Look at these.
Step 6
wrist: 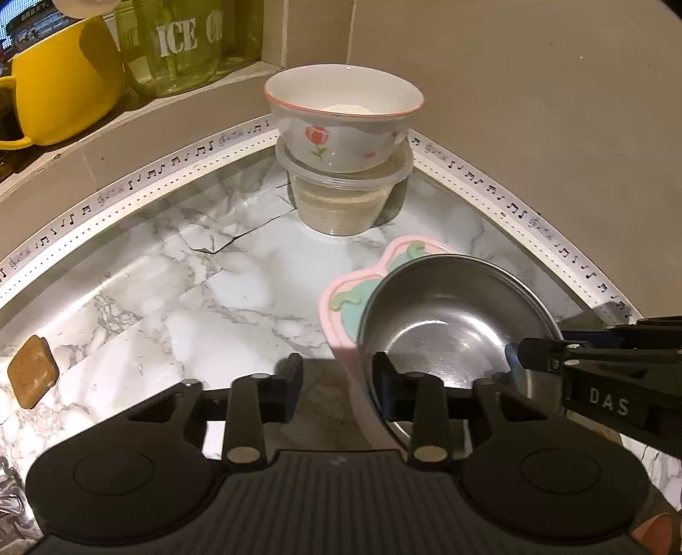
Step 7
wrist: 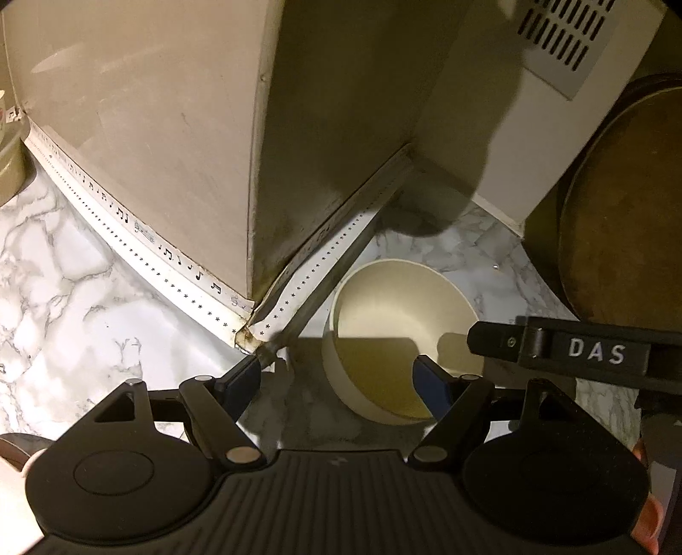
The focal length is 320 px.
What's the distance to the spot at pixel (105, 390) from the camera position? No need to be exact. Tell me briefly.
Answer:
Close to 177 millimetres.
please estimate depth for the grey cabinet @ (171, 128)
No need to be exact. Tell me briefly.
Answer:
Around 96 millimetres.
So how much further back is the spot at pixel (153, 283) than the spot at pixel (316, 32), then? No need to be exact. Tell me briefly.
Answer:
Estimated 107 millimetres.
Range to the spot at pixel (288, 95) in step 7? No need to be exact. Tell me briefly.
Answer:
Estimated at 80 millimetres.
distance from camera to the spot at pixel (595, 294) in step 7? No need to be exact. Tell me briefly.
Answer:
Estimated at 290 millimetres.
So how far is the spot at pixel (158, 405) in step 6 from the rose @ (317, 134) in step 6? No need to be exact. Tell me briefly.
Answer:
roughly 171 millimetres
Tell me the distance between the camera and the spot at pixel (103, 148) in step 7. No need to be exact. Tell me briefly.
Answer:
Somewhere near 138 millimetres.
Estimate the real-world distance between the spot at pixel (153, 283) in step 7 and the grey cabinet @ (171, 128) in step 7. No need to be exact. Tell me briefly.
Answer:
approx 110 millimetres
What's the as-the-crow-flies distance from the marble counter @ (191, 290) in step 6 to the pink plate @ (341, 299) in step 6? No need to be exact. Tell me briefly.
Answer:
Just about 135 millimetres.
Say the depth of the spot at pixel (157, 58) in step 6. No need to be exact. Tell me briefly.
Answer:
157 millimetres.
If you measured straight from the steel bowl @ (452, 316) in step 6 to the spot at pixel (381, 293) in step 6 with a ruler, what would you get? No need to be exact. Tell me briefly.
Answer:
56 millimetres or so.
